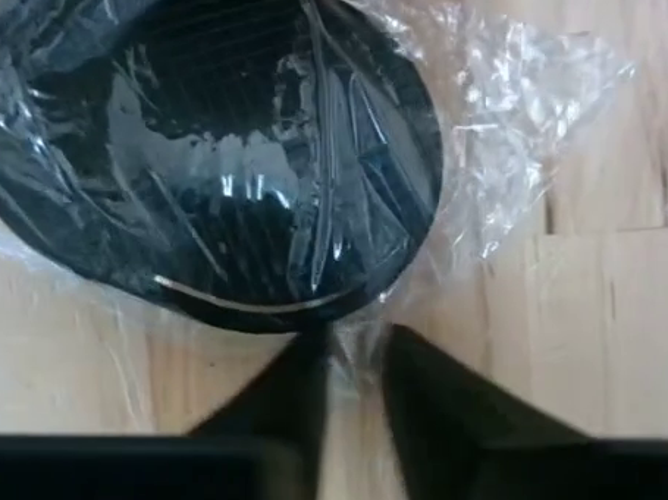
Depth estimate for the spot at x=103, y=373, please.
10.4 centimeters
Range to the spot at x=604, y=367?
10.7 centimeters
What is the Euclidean distance between the spot at x=639, y=106 and the spot at x=447, y=327?
6.3 centimeters
what depth is the spot at x=408, y=431 at
8.4 centimeters
Guess how far the spot at x=651, y=398 is from the lens.
10.8 centimeters
Could you estimate how far the spot at x=165, y=197 is from the camera?
9.6 centimeters
Where along the depth axis is the spot at x=447, y=327, counting from the camera?
10.6 centimeters
